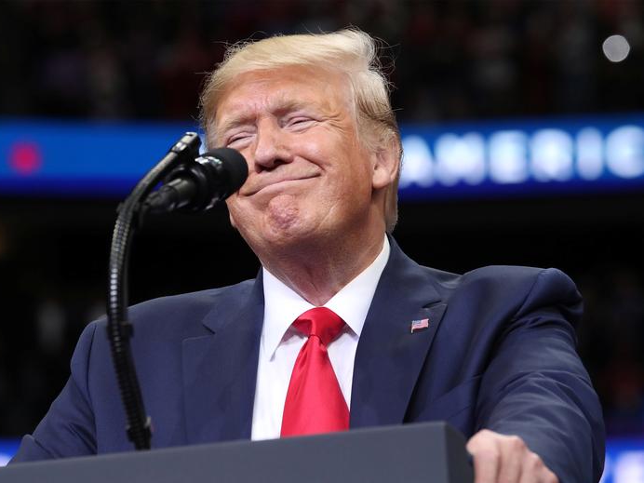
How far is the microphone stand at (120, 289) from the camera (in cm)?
373.4
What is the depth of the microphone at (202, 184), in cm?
383.0
